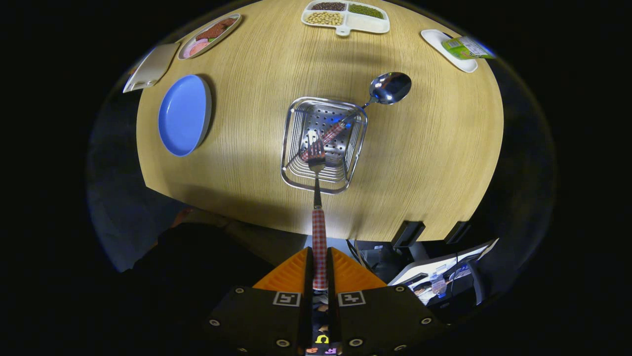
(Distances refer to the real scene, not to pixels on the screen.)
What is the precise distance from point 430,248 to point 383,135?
78.6 centimetres

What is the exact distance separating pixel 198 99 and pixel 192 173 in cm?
20.4

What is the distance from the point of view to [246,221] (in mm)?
353

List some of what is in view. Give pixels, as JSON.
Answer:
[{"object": "fork", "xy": [317, 198]}, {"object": "white board", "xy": [152, 66]}, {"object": "dark sleeve", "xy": [187, 267]}, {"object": "blue plate", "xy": [183, 114]}, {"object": "wire cutlery holder", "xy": [296, 123]}, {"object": "white dish", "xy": [439, 42]}]

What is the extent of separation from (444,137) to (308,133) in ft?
0.754

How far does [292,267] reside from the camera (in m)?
0.103

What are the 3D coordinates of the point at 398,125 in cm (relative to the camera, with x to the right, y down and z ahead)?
(12.0, -10.3, 21.2)

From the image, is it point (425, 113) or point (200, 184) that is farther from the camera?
point (200, 184)

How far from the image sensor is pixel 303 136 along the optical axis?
8.88 inches

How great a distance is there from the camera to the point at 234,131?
24.6 centimetres

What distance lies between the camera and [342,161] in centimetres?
24.5

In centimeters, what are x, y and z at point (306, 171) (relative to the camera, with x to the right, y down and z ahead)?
(-2.1, -2.4, 25.9)

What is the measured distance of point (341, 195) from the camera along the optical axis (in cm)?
28.3

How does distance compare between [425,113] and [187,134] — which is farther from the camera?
[187,134]

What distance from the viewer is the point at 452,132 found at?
0.197 metres

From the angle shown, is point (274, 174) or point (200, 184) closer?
point (274, 174)

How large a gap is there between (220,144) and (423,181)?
0.389 meters

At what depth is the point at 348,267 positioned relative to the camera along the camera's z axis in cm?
10.0
